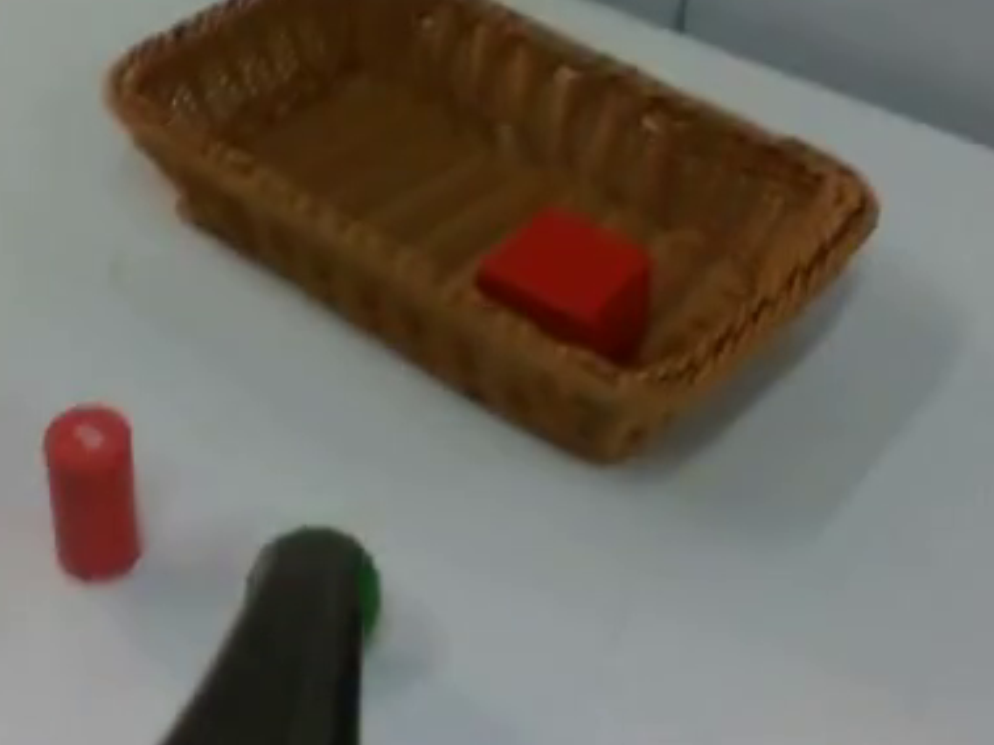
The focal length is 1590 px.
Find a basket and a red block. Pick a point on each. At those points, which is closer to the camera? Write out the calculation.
Basket: at (357, 119), depth ≈ 76.4 cm
Red block: at (573, 276), depth ≈ 58.8 cm
Depths: 58.8 < 76.4
Closer to the camera: red block
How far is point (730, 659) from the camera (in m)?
0.54
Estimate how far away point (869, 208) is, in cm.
64.1
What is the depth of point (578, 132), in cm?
72.6
